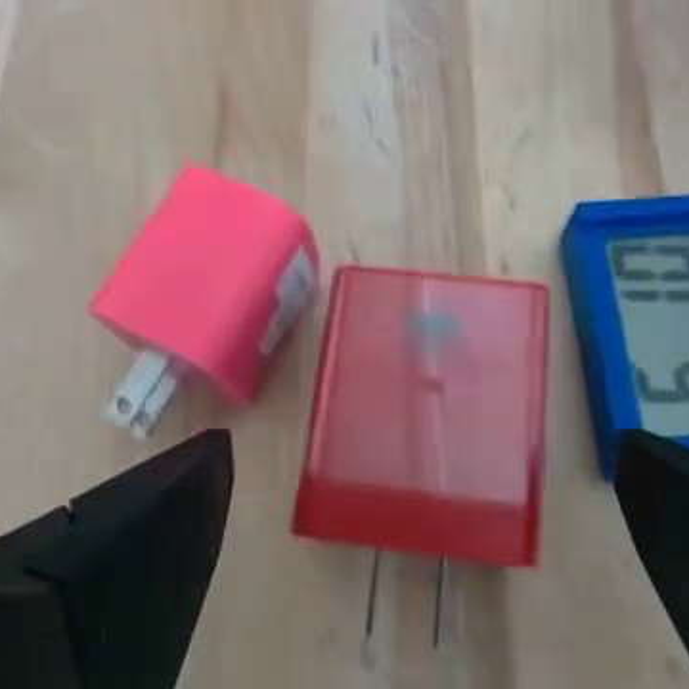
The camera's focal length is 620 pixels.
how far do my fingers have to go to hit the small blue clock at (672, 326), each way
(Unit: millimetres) 56 millimeters to the right, 13 millimeters up, 30 millimeters forward.
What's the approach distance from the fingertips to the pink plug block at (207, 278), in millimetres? 23 millimeters.
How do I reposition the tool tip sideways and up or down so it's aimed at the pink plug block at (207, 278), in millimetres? 41 millimeters to the left, 26 millimeters up.
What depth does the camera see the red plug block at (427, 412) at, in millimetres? 115 millimeters.
